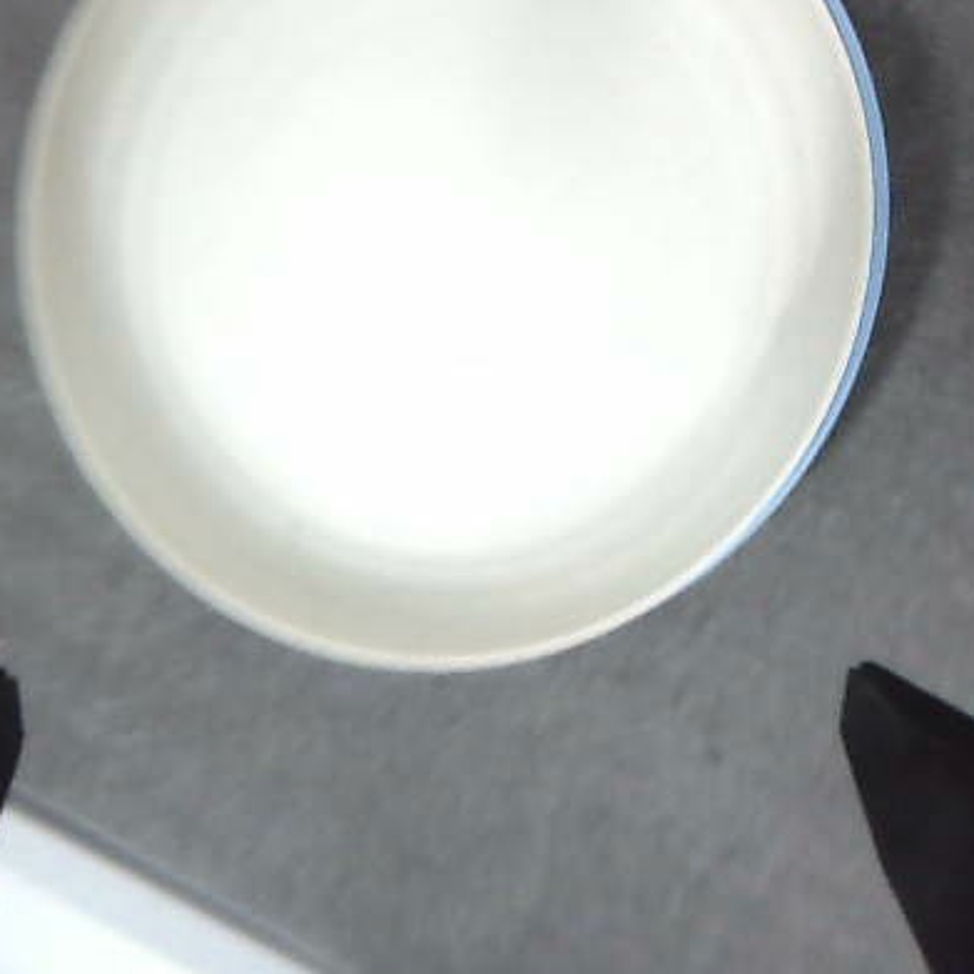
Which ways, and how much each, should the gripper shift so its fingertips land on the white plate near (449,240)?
Right by 4 mm; up by 12 mm; forward by 190 mm
